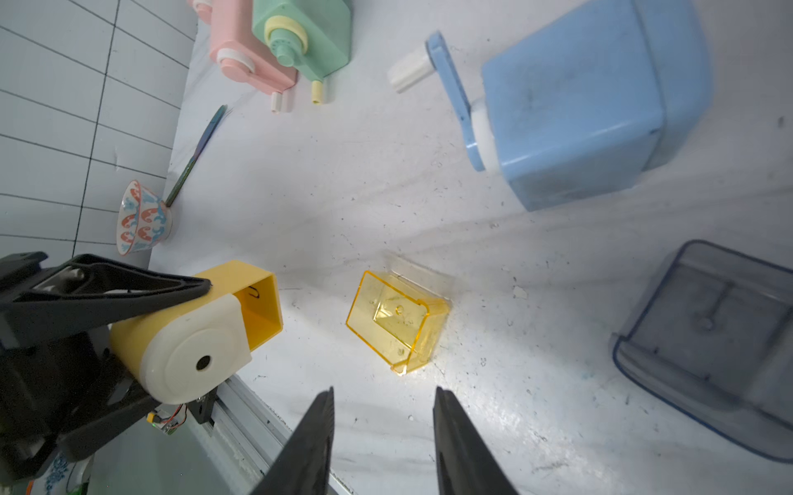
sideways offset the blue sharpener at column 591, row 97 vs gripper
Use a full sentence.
The side offset from the fingertips to the blue sharpener at column 591, row 97 works out to 7.0 cm right.
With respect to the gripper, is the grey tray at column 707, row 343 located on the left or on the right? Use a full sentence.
With the gripper as reference, the grey tray at column 707, row 343 sits to the right.
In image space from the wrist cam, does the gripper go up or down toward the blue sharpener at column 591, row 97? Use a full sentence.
In image space, the end effector points at the blue sharpener at column 591, row 97 after moving up.
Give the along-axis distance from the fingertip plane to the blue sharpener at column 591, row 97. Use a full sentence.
The remaining forward travel before the fingers are even with the blue sharpener at column 591, row 97 is 4.4 cm.
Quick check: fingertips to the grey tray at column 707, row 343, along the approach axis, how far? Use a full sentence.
In the gripper's forward direction, the gap from the tips to the grey tray at column 707, row 343 measures 3.3 cm.
